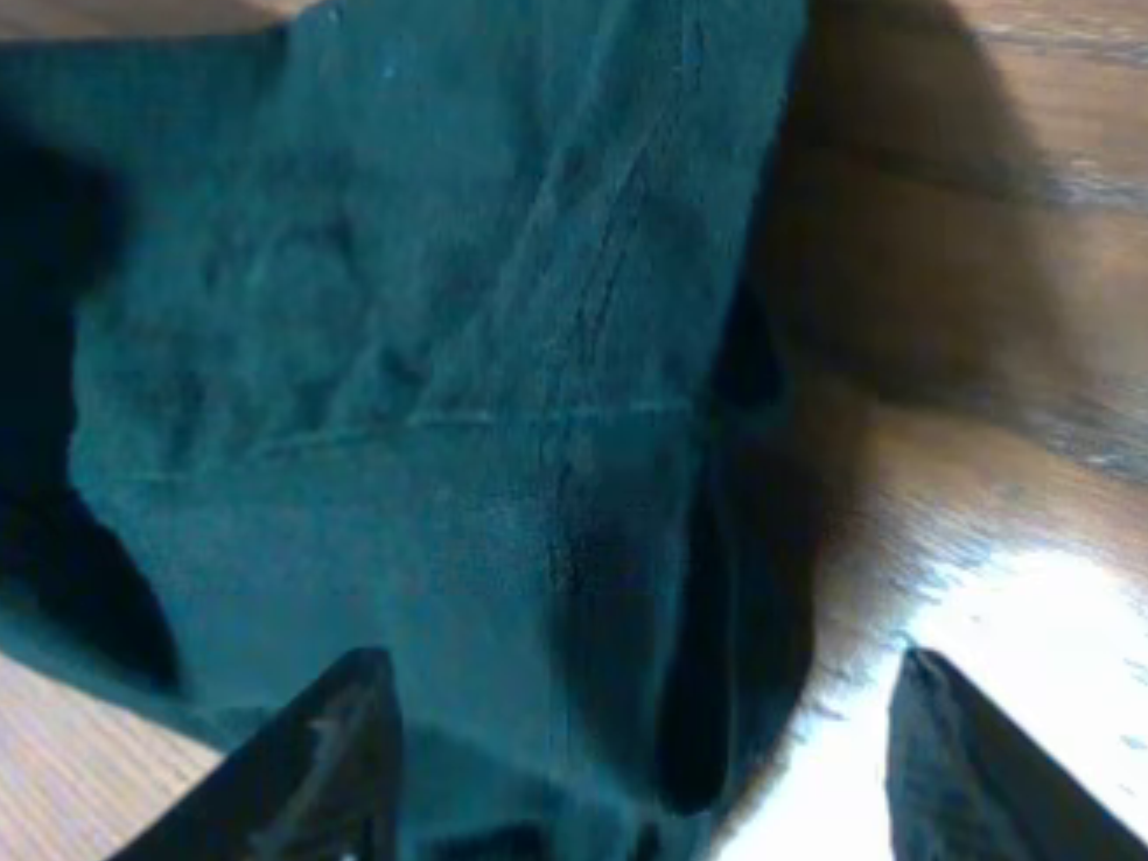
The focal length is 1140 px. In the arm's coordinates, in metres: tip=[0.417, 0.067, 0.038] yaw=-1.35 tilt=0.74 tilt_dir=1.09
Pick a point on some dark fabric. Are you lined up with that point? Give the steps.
Dark fabric: pixel (201, 362)
Going straight down, the gripper lands at: (886, 621)
Offset right in the image ≈ -0.129 m
Offset up in the image ≈ 0.030 m
Image right, in the arm's axes = (cos(yaw), sin(yaw)) = (cos(-1.35), sin(-1.35)) = (0.219, -0.976)
Image up, in the arm's axes = (-sin(yaw), cos(yaw)) = (0.976, 0.219)
Move = offset right × image right + offset up × image up = -0.129 × (0.219, -0.976) + 0.030 × (0.976, 0.219) = (0.001, 0.132) m
New position = tip + move = (0.417, 0.067) + (0.001, 0.132) = (0.418, 0.199) m
Length of the move = √(0.001² + 0.132²) = 0.132 m
Lined up (within 0.02 m)? 0.132 ≥ 0.02, so no
